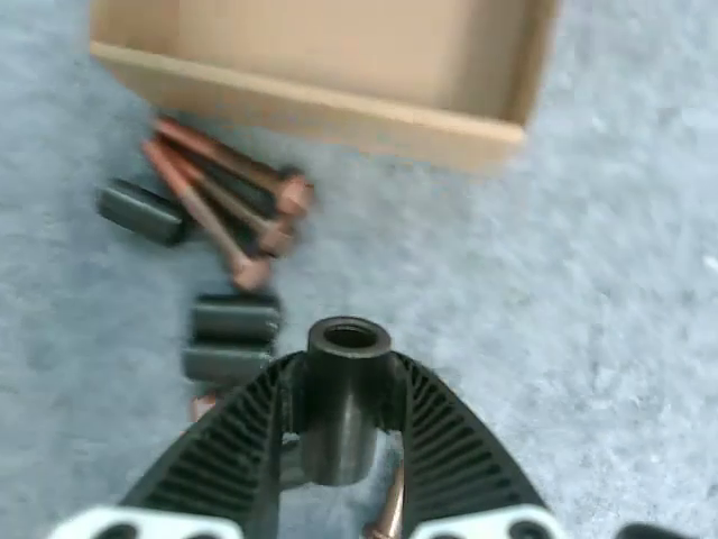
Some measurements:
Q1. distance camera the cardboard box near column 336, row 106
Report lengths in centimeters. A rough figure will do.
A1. 17

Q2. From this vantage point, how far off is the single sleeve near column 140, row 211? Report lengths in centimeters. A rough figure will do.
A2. 21

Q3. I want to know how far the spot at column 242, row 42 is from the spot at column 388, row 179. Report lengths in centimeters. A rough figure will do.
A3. 9

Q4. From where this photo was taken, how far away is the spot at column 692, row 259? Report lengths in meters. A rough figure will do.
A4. 0.21

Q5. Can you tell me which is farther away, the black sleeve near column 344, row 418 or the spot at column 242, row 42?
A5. spot at column 242, row 42

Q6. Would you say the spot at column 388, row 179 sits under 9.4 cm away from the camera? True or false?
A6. False.

